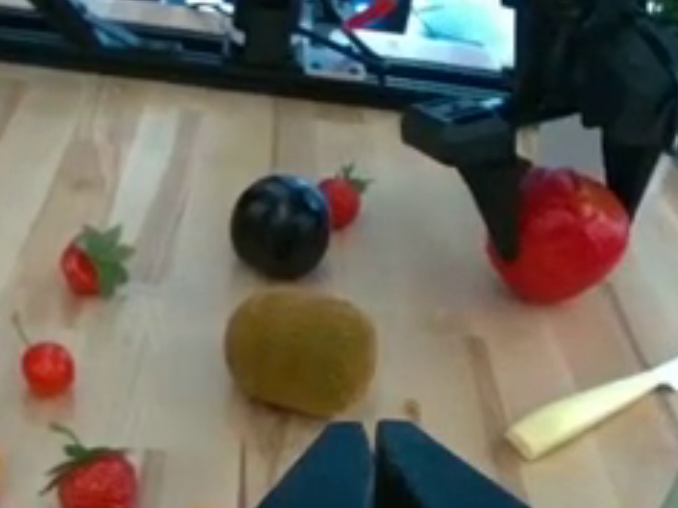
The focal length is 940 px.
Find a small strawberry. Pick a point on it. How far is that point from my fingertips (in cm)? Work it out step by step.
Where the fingertips would meet: pixel (391, 470), depth ≈ 10.9 cm
Small strawberry: pixel (90, 480), depth ≈ 36.7 cm
Ahead = object depth - fingertip depth = 36.7 - 10.9 = 25.8 cm
Right of the fingertips ≈ -9.2 cm
Down from the fingertips ≈ 4.8 cm
Total distance = √(ahead² + right² + down²) = √(25.8² + (-9.2)² + 4.8²) = 27.8 cm
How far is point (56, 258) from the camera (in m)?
0.53
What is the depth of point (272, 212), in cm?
52.5
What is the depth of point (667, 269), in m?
0.62
